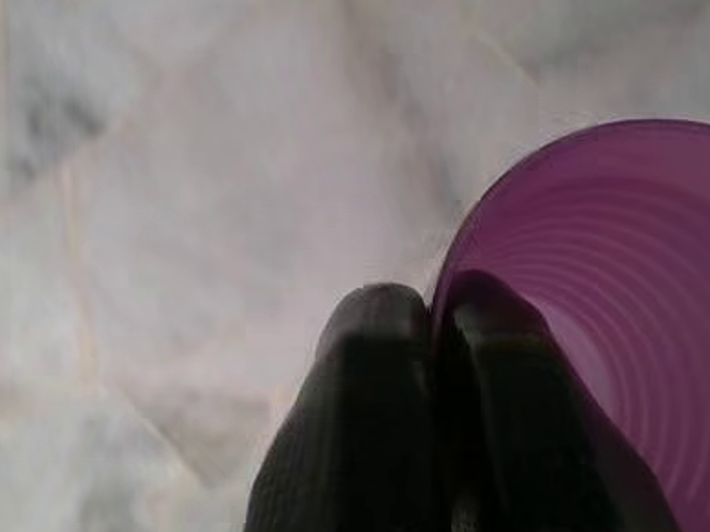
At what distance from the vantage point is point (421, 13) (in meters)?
0.64

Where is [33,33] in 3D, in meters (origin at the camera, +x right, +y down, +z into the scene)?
(-0.301, -0.218, 0.695)

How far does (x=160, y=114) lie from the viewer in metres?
0.67

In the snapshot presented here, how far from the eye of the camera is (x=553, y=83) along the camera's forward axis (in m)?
0.62

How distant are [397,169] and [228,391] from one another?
0.813 ft

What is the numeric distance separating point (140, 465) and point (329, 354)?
2.174 ft

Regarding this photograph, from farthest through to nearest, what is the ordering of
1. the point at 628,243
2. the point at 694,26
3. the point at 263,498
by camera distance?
the point at 694,26, the point at 628,243, the point at 263,498

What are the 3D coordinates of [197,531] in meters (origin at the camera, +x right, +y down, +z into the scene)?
(-0.144, 0.241, 0.681)

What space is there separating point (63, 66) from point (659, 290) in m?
0.67

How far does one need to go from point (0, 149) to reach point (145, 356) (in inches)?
9.47

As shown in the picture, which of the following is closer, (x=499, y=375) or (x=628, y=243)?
(x=499, y=375)

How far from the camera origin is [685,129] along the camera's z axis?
105 mm

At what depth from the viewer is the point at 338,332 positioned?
0.259ft

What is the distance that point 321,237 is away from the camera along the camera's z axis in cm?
65.3

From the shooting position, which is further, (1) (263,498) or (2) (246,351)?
(2) (246,351)

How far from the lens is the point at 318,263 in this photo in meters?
0.65

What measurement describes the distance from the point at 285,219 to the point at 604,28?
1.042 ft

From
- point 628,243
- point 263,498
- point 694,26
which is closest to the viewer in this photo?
point 263,498

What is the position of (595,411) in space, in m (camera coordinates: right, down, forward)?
(0.021, 0.013, 0.066)

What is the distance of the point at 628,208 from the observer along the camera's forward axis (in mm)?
122

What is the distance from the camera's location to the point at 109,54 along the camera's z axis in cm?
68.0

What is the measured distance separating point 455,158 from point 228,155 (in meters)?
0.20

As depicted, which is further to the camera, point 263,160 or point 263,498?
point 263,160
